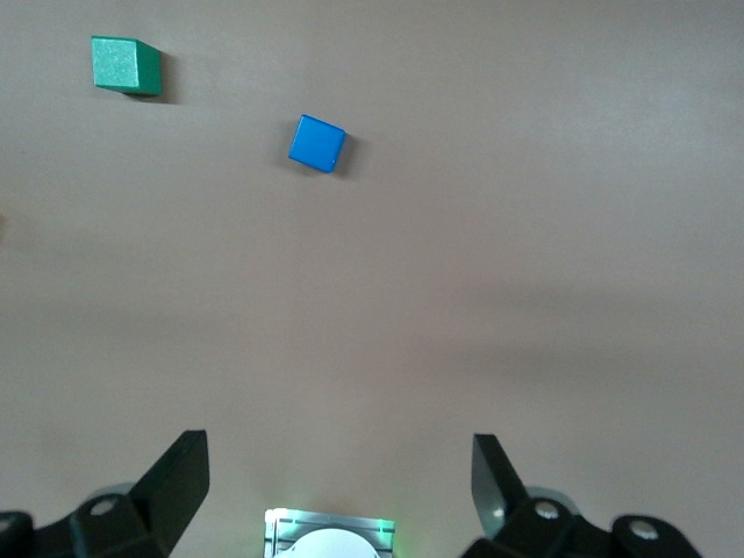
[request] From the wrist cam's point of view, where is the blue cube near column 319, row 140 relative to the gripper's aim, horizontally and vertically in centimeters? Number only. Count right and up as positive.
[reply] (-5, 17)
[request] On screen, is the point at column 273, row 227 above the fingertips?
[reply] yes
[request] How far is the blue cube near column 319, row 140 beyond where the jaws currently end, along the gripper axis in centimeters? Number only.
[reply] 35
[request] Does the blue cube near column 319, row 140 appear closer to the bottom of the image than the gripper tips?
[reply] no
